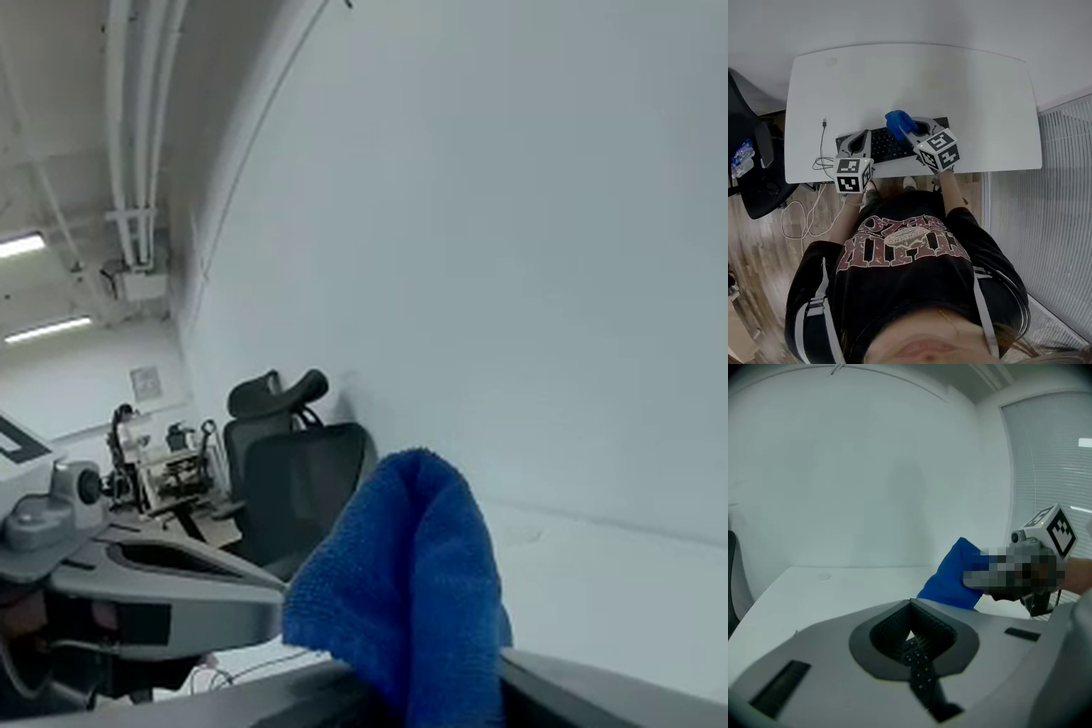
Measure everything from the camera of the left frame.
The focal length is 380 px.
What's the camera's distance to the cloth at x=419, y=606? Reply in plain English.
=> The cloth at x=419, y=606 lies at roughly 8.3 cm from the camera.
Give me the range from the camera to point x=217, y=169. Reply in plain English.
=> Point x=217, y=169 sits 217.7 cm from the camera.
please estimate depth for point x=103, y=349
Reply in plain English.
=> Point x=103, y=349 lies at roughly 536.6 cm from the camera.
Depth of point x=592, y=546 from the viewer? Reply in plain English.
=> The estimated depth of point x=592, y=546 from the camera is 40.3 cm.
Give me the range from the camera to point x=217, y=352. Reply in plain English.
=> The distance between the lens and point x=217, y=352 is 299.2 cm.
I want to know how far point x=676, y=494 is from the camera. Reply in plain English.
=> In camera coordinates, point x=676, y=494 has a depth of 35.7 cm.
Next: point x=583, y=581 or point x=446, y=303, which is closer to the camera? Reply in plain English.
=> Of point x=583, y=581 and point x=446, y=303, the one in front from the camera's view is point x=583, y=581.
